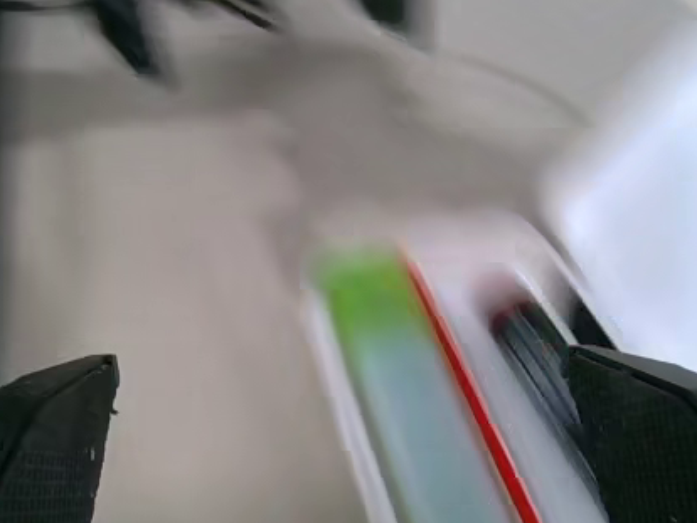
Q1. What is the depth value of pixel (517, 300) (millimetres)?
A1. about 248 mm

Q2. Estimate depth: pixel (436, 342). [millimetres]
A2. about 230 mm

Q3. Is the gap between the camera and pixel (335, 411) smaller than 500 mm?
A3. yep

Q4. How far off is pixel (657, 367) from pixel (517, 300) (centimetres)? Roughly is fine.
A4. about 16 cm

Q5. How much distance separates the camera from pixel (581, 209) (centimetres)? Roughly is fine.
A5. about 25 cm

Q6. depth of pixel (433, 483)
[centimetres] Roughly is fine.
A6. about 20 cm

